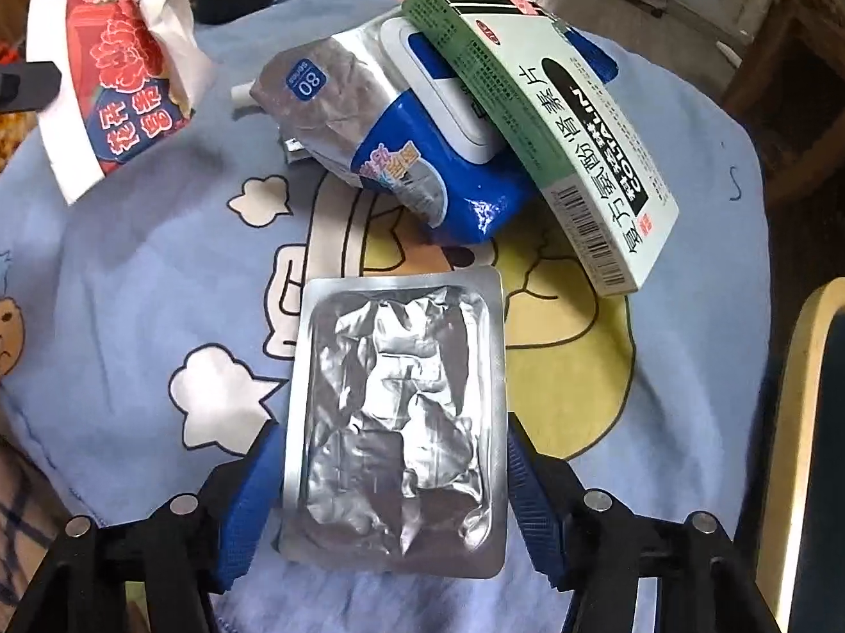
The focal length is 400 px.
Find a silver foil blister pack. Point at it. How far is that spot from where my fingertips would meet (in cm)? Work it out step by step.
Where the fingertips would meet: pixel (397, 435), depth ≈ 12.9 cm
Silver foil blister pack: pixel (397, 399), depth ≈ 11.0 cm
Ahead = object depth - fingertip depth = 11.0 - 12.9 = -1.9 cm
Right of the fingertips ≈ 0.0 cm
Down from the fingertips ≈ -1.6 cm
Total distance = √(ahead² + right² + down²) = √((-1.9)² + 0.0² + (-1.6)²) = 2.5 cm
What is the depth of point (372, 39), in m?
0.102
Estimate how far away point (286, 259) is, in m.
0.146
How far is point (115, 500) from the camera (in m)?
0.102
